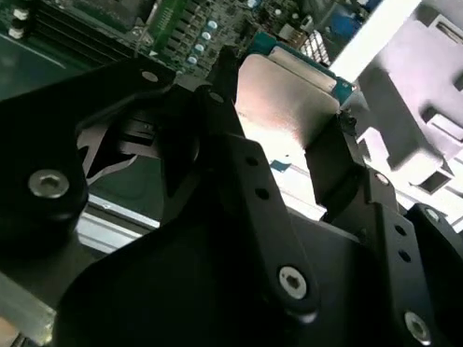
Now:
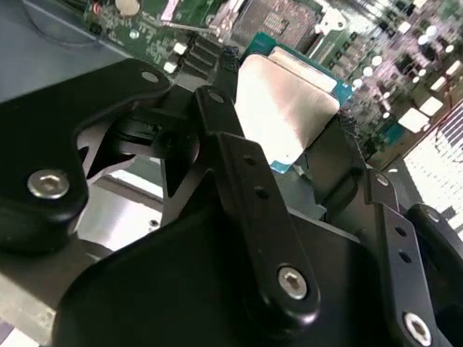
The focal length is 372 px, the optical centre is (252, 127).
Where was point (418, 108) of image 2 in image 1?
hidden
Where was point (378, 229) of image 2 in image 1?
on the gripper
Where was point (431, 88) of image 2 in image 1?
hidden
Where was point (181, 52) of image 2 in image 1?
[22, 18]
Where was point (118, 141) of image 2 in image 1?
on the gripper
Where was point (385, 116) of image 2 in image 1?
hidden
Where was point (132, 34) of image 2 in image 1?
out of view
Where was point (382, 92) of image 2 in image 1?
hidden
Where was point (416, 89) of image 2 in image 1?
hidden
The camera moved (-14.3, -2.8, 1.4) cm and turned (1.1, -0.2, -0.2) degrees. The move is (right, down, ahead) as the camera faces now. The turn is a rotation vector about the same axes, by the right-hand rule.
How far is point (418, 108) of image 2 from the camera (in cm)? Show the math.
Match in image 1: hidden, so can't triangulate
Estimated depth ≈ 32.4 cm
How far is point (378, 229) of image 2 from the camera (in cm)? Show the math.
Match in image 1: it moves with the camera, so can't triangulate
Estimated depth ≈ 9.0 cm
